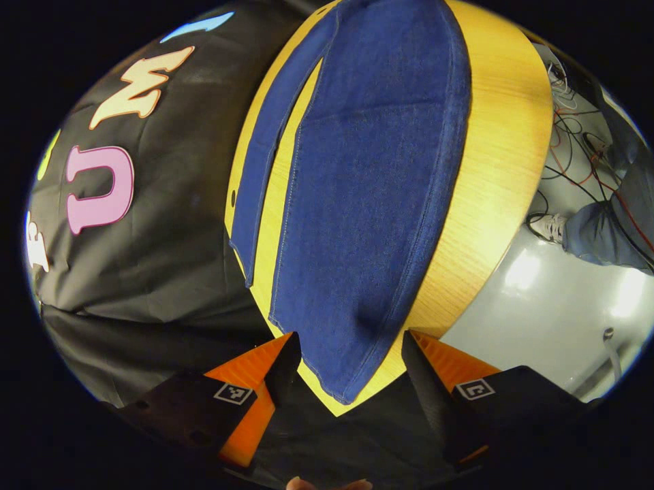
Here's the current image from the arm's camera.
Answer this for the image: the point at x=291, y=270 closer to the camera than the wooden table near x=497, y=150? no
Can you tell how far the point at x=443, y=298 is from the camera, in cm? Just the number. 11.4
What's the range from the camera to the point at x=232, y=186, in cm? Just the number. 61.4
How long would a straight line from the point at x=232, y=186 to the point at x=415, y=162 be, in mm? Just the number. 625
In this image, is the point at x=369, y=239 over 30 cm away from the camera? no
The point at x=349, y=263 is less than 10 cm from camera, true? no
